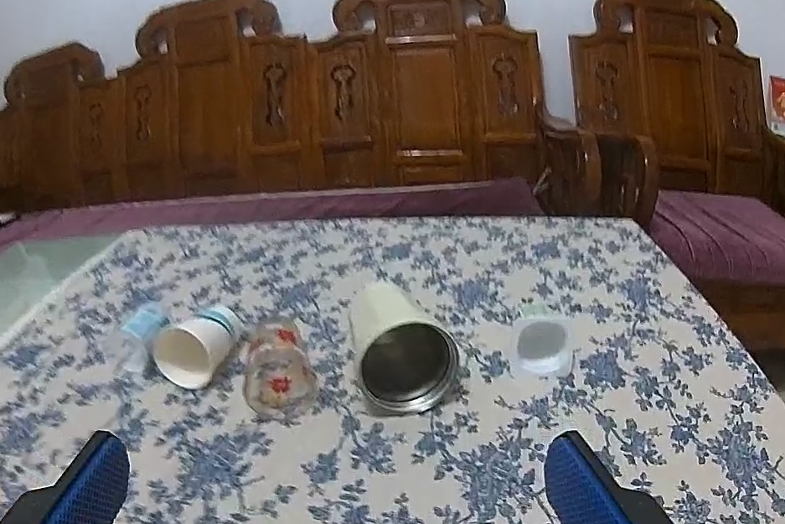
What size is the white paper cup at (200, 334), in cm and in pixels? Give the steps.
Physical size ≈ 9.6 cm
Edges: (169, 380), (219, 306)
Size in pixels = √((219 − 169)² + (380 − 306)²) = 89 px
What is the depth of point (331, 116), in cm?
150.4
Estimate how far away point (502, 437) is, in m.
0.409
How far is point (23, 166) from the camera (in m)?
1.778
